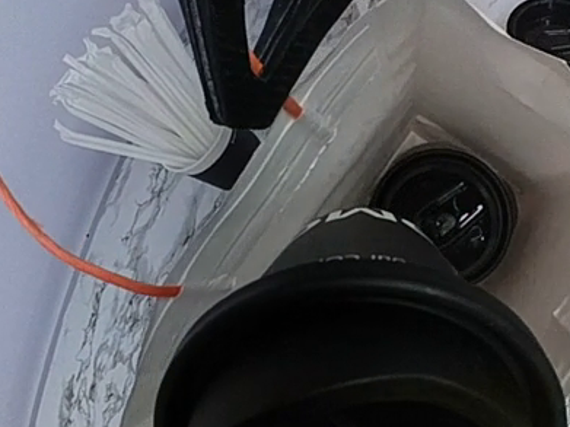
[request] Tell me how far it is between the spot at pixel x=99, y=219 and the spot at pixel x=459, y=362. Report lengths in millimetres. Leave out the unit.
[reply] 692
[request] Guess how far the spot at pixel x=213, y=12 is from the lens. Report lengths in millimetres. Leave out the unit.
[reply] 122
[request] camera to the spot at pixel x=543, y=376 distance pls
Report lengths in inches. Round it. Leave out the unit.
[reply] 3
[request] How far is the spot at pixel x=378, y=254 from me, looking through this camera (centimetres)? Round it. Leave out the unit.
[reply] 10
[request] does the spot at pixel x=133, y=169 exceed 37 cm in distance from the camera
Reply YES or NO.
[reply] YES
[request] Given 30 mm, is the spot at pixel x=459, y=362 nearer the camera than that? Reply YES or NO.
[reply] NO
